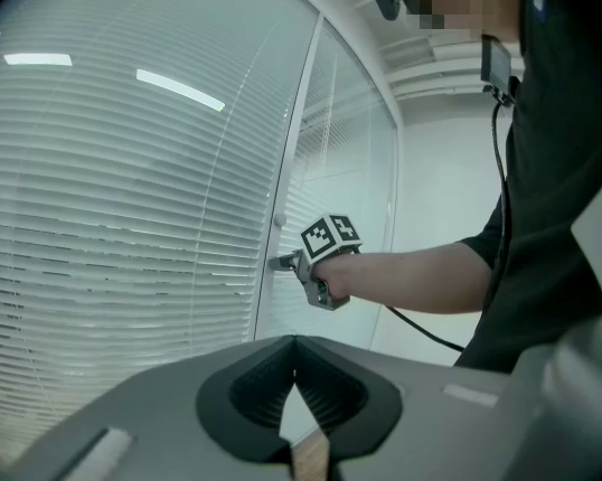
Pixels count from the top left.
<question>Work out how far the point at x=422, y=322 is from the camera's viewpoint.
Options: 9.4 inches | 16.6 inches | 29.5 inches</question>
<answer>29.5 inches</answer>
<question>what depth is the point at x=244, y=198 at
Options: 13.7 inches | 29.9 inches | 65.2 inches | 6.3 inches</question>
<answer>13.7 inches</answer>
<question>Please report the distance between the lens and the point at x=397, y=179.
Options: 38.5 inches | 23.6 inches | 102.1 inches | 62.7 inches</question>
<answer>38.5 inches</answer>
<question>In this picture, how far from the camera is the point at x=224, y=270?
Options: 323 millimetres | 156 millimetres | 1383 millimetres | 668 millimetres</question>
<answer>323 millimetres</answer>
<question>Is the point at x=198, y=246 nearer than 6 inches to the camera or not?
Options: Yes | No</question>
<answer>No</answer>
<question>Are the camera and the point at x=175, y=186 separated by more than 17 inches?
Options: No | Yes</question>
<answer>No</answer>
